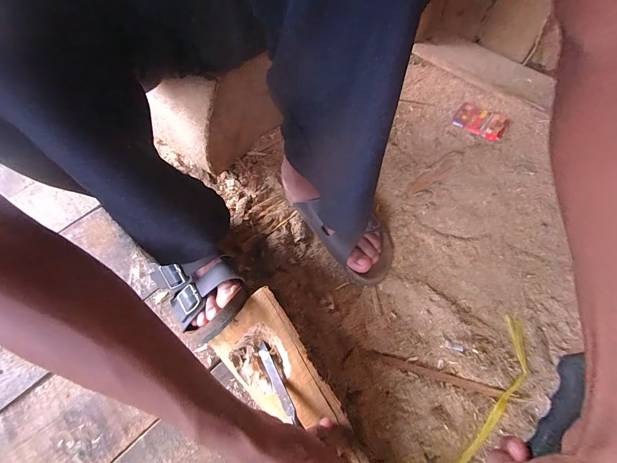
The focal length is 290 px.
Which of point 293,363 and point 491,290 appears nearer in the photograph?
point 293,363

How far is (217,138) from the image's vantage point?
1.671 feet

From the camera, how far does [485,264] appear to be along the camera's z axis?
47.4 cm

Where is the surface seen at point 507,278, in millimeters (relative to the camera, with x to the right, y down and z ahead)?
(310, 73, 458)

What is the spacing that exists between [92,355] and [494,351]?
44.9cm

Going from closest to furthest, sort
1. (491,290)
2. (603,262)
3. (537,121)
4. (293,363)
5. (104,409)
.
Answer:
(603,262) → (293,363) → (104,409) → (491,290) → (537,121)

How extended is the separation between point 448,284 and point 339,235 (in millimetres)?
187

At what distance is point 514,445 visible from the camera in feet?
0.670

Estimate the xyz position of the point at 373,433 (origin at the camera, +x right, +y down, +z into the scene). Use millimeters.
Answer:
(77, 240, 349)

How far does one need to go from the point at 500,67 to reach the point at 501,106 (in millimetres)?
96

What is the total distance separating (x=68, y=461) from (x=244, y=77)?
1.864 ft

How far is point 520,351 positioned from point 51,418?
0.622 meters

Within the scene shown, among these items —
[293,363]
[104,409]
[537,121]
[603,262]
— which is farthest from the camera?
[537,121]

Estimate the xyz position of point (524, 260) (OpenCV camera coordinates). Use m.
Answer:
(0.349, 0.047, 0.475)

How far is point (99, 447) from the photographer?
360 mm

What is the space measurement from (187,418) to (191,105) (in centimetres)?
42.9

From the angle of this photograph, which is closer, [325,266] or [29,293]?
[29,293]

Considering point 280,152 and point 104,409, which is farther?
point 280,152

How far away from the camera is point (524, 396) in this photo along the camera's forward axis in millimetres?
372

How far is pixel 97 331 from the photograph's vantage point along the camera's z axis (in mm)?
197

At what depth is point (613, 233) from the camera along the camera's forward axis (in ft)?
0.552

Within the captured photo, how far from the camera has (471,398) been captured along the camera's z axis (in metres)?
0.371

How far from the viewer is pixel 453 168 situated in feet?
1.837
